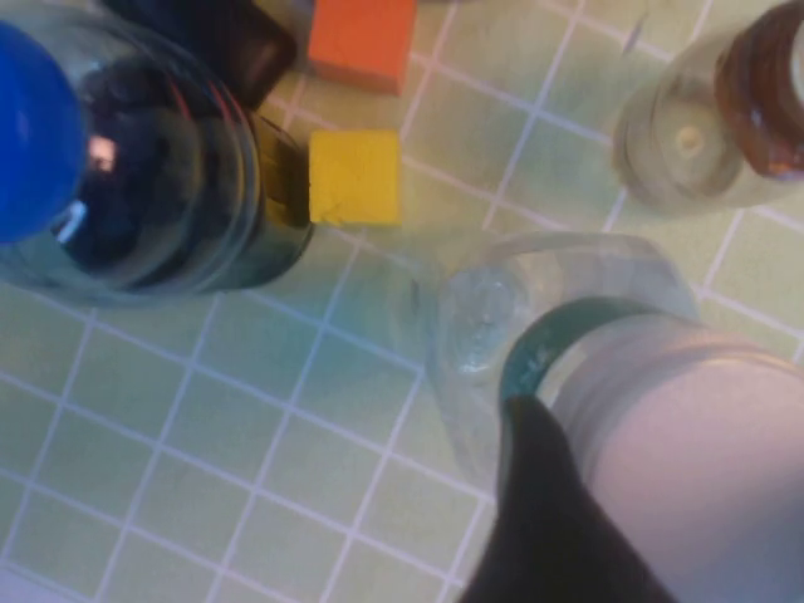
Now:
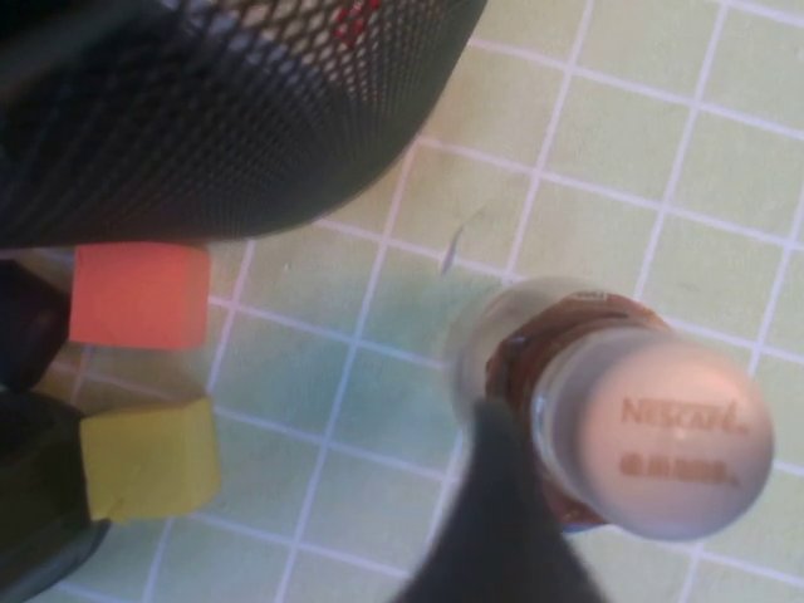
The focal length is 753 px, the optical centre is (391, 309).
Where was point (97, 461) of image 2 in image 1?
[324, 166]
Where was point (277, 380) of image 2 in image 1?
[454, 137]
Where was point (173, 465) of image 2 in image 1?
[382, 176]
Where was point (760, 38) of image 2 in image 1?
out of view
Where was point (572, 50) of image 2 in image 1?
out of view
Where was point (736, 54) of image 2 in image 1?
out of view
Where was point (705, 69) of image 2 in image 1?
out of view
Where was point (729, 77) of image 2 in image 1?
out of view
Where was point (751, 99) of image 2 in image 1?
out of view
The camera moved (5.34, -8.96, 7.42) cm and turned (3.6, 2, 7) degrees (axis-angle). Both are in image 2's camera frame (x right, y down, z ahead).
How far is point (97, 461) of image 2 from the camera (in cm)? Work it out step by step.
In image 1: (324, 166)
Lens distortion: small
With the camera's turn undone = (324, 166) rotated by (-3.6, -2, -7) degrees = (284, 225)
Parallax in y = 225 - 461 = -236 px
Pixels from centre = 225 - 309 = -84 px
Depth = (focal length × move down - pixels from centre × move ahead) / parallax = (753 × (-8.96) - (-84) × 7.42) / (-236) = (-6746.88 - (-623.28)) / (-236) = -6123.6 / (-236) = 25.9 cm
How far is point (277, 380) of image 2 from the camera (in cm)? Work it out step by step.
In image 1: (454, 137)
Lens distortion: small
With the camera's turn undone = (454, 137) rotated by (-3.6, -2, -7) degrees = (409, 182)
Parallax in y = 182 - 380 = -198 px
Pixels from centre = 182 - 309 = -127 px
Depth = (focal length × move down - pixels from centre × move ahead) / parallax = (753 × (-8.96) - (-127) × 7.42) / (-198) = (-6746.88 - (-942.34)) / (-198) = -5804.54 / (-198) = 29.3 cm
